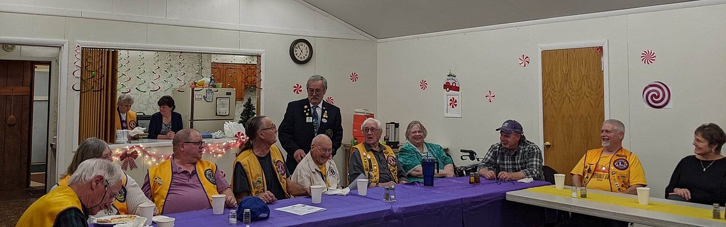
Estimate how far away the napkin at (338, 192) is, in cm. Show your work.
Edges: (324, 192), (350, 191)
Physical size ≈ 16.3 cm
Size in the image = √((350 − 324)² + (192 − 191)²) = 26 px
Focal length ≈ 510 px
Distance from the camera = focal length × physical size ÷ size in the image = 510 × 16.3 ÷ 26 = 319.7 cm
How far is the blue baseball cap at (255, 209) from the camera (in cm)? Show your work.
Edges: (236, 210), (270, 210)
Physical size ≈ 16.3 cm
Size in the image = 270 − 236 = 34 px
Distance from the camera = focal length × physical size ÷ size in the image = 510 × 16.3 ÷ 34 = 244.5 cm
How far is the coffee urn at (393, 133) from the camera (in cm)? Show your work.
Edges: (392, 121), (392, 148)
Physical size ≈ 33.5 cm
Size in the image = 148 − 121 = 27 px
Distance from the camera = focal length × physical size ÷ size in the image = 510 × 33.5 ÷ 27 = 632.8 cm
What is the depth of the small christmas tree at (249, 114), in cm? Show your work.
Edges: (254, 104), (238, 123)
Physical size ≈ 29.6 cm
Size in the image = √((254 − 238)² + (123 − 104)²) = 25 px
Distance from the camera = focal length × physical size ÷ size in the image = 510 × 29.6 ÷ 25 = 603.8 cm
